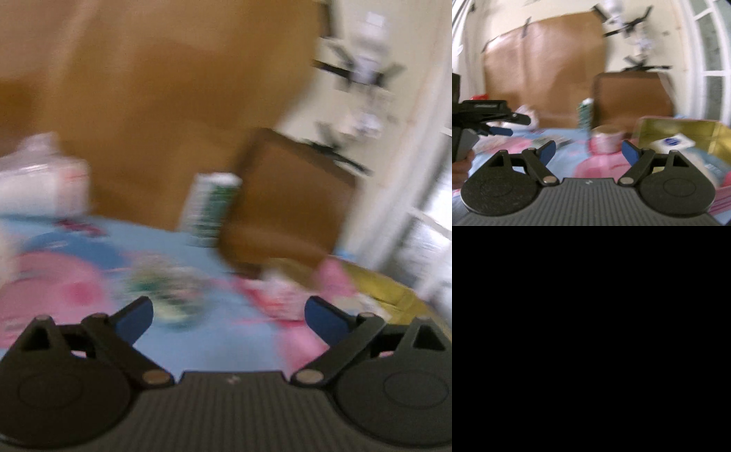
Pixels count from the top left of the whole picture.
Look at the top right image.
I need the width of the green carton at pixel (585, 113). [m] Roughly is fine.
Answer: Close to 0.06 metres.
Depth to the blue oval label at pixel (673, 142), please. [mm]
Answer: It's roughly 293 millimetres from the lens.
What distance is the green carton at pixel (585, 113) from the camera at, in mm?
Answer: 503 millimetres or so.
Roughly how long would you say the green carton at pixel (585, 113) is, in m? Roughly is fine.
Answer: Around 0.12 metres, longest side.
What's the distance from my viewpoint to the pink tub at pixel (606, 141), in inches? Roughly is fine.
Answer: Roughly 12 inches from the viewpoint.
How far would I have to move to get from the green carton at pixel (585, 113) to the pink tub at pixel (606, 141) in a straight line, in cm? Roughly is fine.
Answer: Around 21 centimetres, point to point.
